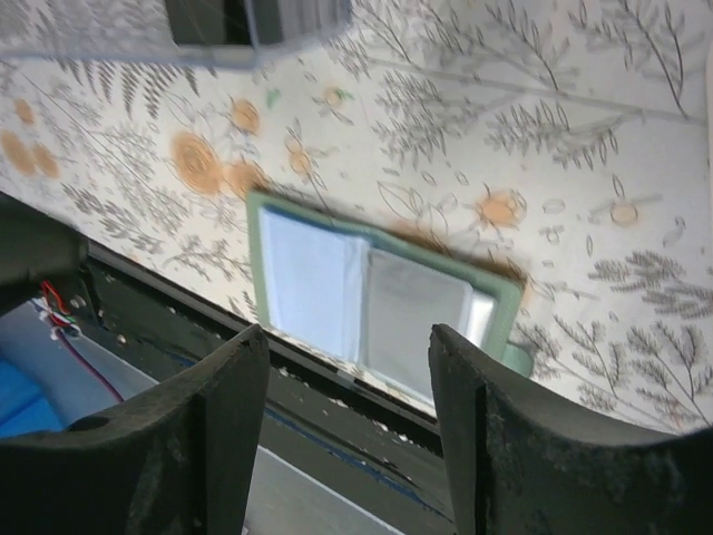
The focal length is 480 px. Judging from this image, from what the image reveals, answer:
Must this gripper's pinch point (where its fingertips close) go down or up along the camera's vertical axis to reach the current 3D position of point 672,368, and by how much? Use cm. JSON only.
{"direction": "down", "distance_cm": 2.3}

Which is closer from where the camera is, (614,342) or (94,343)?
(614,342)

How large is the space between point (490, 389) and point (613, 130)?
0.13 meters

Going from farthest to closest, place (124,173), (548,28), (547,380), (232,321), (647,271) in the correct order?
(232,321) → (124,173) → (547,380) → (647,271) → (548,28)

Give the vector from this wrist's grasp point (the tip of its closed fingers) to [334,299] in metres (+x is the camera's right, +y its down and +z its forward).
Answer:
(-0.010, -0.001, 0.134)

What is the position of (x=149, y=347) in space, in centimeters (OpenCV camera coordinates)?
(-19.5, 7.5, 45.0)

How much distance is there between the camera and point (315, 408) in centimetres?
36.6

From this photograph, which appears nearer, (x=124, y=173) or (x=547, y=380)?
(x=547, y=380)

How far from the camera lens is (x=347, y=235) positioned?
0.25 meters

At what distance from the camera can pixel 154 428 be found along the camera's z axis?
70 mm

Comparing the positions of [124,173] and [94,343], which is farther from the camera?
[94,343]

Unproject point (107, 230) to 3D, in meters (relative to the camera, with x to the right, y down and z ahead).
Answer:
(-0.201, -0.030, 0.385)

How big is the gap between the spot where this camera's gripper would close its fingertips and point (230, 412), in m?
0.05

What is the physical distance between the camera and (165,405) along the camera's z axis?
0.08 meters

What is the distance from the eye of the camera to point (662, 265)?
18.7 centimetres

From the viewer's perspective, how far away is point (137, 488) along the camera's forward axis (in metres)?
0.06

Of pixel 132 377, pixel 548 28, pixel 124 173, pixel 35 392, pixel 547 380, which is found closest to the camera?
pixel 548 28

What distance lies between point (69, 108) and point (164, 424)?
0.33 meters

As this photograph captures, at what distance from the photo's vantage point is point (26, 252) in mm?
161

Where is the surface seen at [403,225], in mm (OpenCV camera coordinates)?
(23, -21, 239)

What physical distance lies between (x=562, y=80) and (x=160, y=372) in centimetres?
43.1

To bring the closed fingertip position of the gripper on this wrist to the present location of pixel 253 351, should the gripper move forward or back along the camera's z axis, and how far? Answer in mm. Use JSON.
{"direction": "back", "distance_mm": 23}

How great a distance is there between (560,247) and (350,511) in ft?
1.06

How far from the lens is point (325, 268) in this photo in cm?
27.0

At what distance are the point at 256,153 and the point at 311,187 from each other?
0.121ft

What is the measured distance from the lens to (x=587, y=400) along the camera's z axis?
0.24m

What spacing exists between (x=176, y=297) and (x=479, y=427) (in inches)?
13.30
